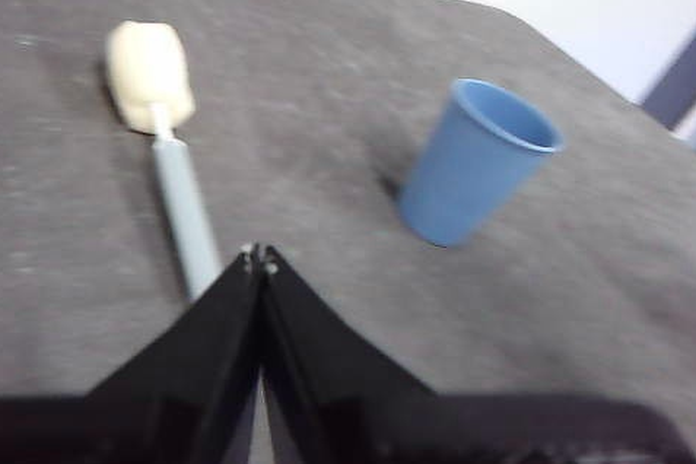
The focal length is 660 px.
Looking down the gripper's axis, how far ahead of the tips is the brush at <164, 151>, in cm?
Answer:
27.3 cm
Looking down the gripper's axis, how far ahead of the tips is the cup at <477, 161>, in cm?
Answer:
30.4 cm
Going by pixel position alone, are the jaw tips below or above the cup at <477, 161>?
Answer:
below
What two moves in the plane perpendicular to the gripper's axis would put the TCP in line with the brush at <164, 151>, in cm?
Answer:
6.0 cm to the left / 8.4 cm down
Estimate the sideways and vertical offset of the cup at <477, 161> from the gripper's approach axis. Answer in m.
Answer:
0.150 m to the right / 0.104 m down
